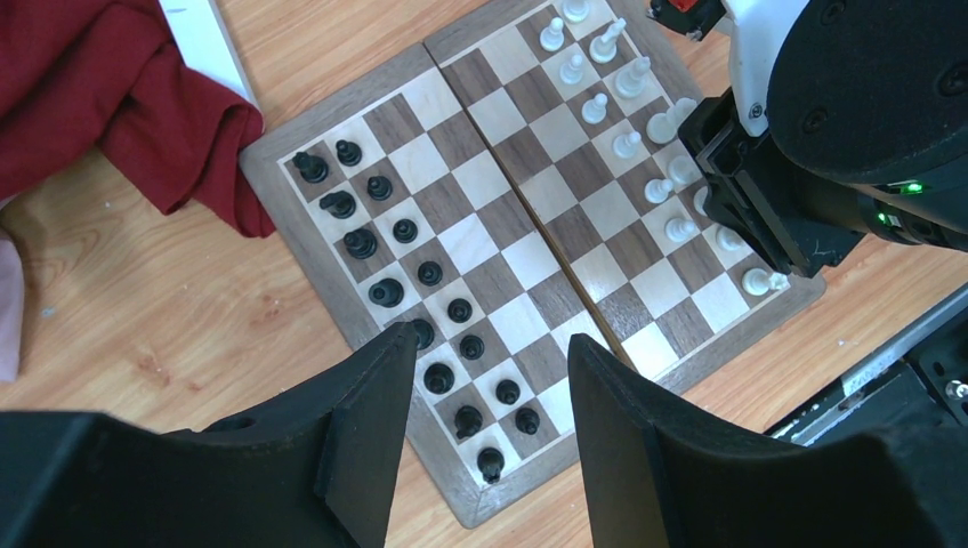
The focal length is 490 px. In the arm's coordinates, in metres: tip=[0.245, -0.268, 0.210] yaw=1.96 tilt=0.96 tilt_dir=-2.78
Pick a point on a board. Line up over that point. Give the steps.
Board: pixel (491, 240)
Where the gripper would land: (482, 330)
Gap right in the image ≈ 0.004 m
Gap up in the image ≈ 0.058 m
Image right, in the arm's axes = (cos(yaw), sin(yaw)) = (cos(1.96), sin(1.96)) = (-0.379, 0.925)
Image up, in the arm's axes = (-sin(yaw), cos(yaw)) = (-0.925, -0.379)
Move = gap right × image right + gap up × image up = 0.004 × (-0.379, 0.925) + 0.058 × (-0.925, -0.379) = (-0.055, -0.018) m
Goal = tip + move = (0.245, -0.268) + (-0.055, -0.018) = (0.190, -0.286) m
Length of the move = √((-0.055)² + (-0.018)²) = 0.058 m
Already lined up (within 0.02 m)? 0.058 ≥ 0.02, so no
